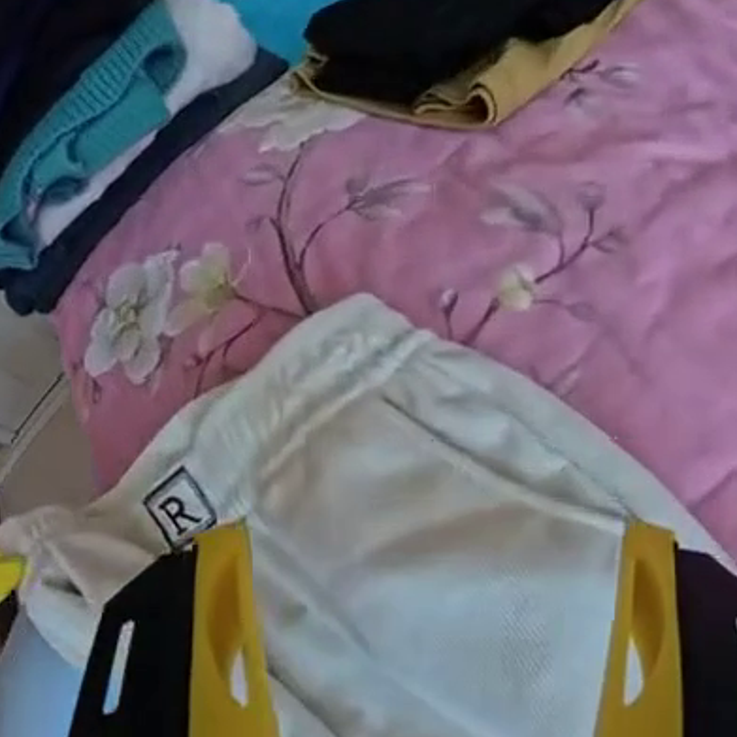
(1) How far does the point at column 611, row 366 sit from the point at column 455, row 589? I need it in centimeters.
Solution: 12.5 centimeters
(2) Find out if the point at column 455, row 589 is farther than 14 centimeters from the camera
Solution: yes
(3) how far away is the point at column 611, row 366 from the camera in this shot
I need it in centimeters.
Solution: 23.1 centimeters
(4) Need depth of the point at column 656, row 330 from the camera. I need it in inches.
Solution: 9.1 inches
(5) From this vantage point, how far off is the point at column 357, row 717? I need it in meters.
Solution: 0.203 meters
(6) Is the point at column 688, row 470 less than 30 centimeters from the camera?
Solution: yes
